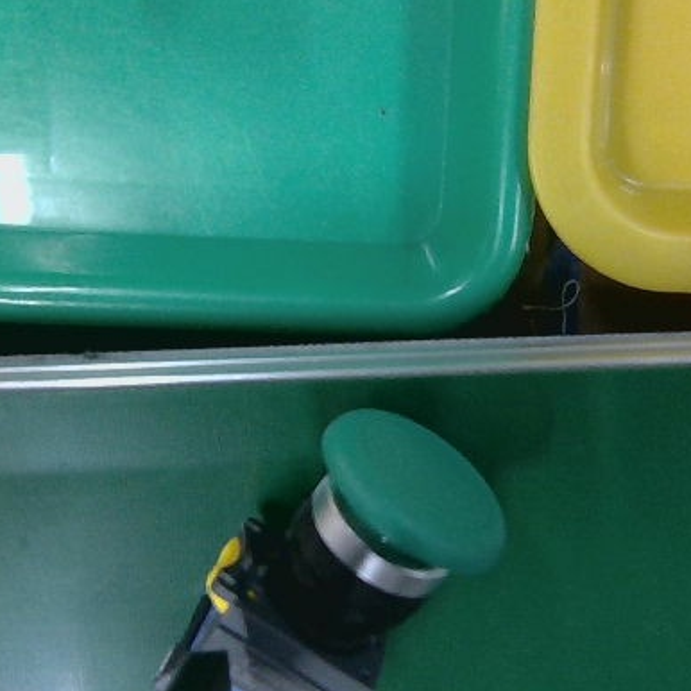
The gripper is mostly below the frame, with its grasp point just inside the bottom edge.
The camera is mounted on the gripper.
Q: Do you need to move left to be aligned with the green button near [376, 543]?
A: yes
